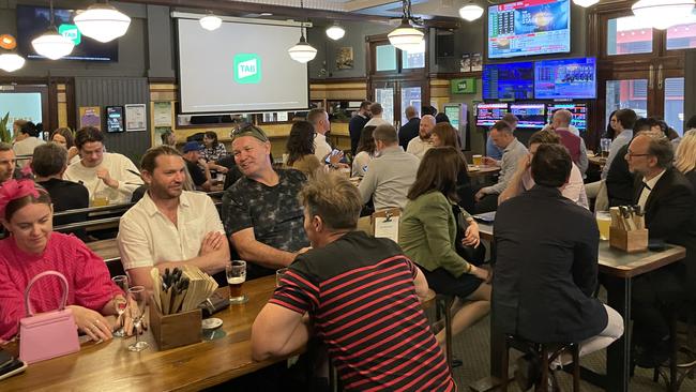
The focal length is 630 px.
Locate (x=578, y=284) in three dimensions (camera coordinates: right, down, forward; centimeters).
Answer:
(101, 39, 276)

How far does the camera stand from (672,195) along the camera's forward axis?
3.42 metres

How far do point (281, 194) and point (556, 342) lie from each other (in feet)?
4.87

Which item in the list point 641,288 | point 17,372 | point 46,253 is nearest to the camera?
point 17,372

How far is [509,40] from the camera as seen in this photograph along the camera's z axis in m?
10.4

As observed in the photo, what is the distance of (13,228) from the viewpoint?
7.22ft

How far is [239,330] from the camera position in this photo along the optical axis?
218 centimetres

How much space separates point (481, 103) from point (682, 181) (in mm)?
7786

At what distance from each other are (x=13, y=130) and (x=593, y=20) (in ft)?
28.8

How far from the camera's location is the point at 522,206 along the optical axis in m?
2.81

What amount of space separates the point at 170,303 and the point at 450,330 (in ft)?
5.94

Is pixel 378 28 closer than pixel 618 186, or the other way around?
pixel 618 186

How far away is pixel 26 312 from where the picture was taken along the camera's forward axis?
6.59 ft

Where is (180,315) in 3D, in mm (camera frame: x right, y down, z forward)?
(-542, 386, 2037)

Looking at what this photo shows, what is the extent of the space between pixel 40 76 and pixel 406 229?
8.60 metres

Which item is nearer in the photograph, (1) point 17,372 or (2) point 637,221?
(1) point 17,372

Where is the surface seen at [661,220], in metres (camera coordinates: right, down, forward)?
(1.71, 0.13, 3.44)

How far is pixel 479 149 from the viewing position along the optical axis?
11391mm

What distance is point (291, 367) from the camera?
2.86 meters

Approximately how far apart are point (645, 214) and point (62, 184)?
12.1 ft

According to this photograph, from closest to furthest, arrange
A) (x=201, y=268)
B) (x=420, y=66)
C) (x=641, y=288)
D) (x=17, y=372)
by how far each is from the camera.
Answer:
(x=17, y=372) < (x=201, y=268) < (x=641, y=288) < (x=420, y=66)

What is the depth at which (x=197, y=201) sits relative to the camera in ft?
9.89

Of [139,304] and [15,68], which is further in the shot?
[15,68]
